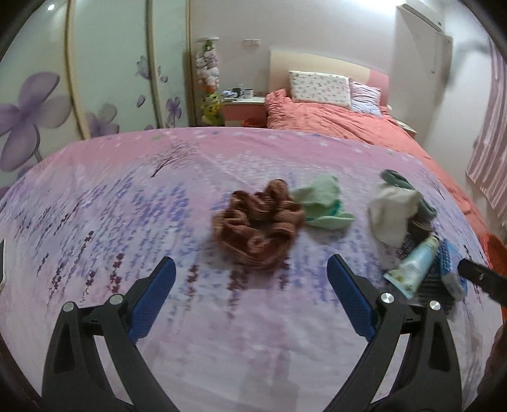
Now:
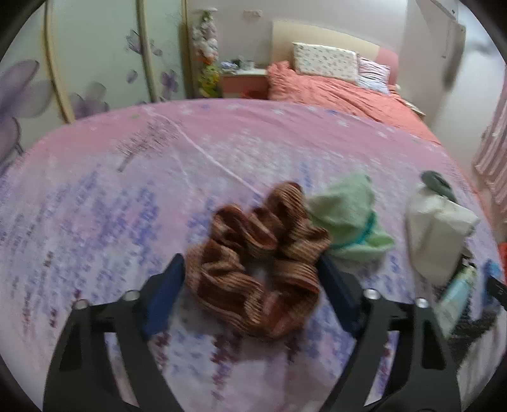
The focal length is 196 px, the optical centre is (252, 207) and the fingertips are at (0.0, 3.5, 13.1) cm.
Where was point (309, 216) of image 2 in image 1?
[291, 199]
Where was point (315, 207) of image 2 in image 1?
[296, 196]
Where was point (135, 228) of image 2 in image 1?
[171, 211]
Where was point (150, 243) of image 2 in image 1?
[184, 219]
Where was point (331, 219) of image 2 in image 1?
[306, 202]
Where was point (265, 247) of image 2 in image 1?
[262, 211]
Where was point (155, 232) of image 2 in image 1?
[187, 213]
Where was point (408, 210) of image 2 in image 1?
[370, 201]
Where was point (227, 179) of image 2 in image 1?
[237, 182]
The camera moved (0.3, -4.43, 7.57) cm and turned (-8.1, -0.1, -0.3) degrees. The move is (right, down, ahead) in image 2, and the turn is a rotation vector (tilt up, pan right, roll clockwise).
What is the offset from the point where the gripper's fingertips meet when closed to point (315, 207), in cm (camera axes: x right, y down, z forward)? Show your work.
Match in image 1: (296, 196)
Lens distortion: small
Corrected for the turn = (296, 196) rotated by (8.1, 0.1, 0.3) degrees = (297, 168)
Disparity in y = 168 − 207 = -39 px
Pixels from centre = 168 − 207 = -39 px
Depth = (focal length × move down − pixels from centre × move ahead) / disparity = (196 × (-4.43) − (-39) × 7.57) / (-39) = (-868.28 − (-295.23)) / (-39) = -573.05 / (-39) = 14.7 cm
Right of the camera ≈ 4.9 cm
Down from the camera ≈ 0.0 cm
From the fingertips = (right, down, depth) − fingertips = (4.9, 0.0, 14.7) − (0.0, 3.5, 13.1) = (4.9, -3.5, 1.6) cm
Between the fingers? no
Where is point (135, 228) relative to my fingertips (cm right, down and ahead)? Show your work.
Match in image 1: (171, 211)
Lens distortion: significant, but it mostly cancels in the depth
Corrected for the turn = (171, 211) rotated by (8.1, 0.1, 0.3) degrees = (171, 183)
Disparity in y = 183 − 228 = -45 px
Pixels from centre = 183 − 207 = -24 px
Depth = (focal length × move down − pixels from centre × move ahead) / disparity = (196 × (-4.43) − (-24) × 7.57) / (-45) = (-868.28 − (-181.68)) / (-45) = -686.6 / (-45) = 15.3 cm
Right of the camera ≈ -10.6 cm
Down from the camera ≈ 2.0 cm
From the fingertips = (right, down, depth) − fingertips = (-10.6, 2.0, 15.3) − (0.0, 3.5, 13.1) = (-10.6, -1.5, 2.2) cm
Between the fingers? no
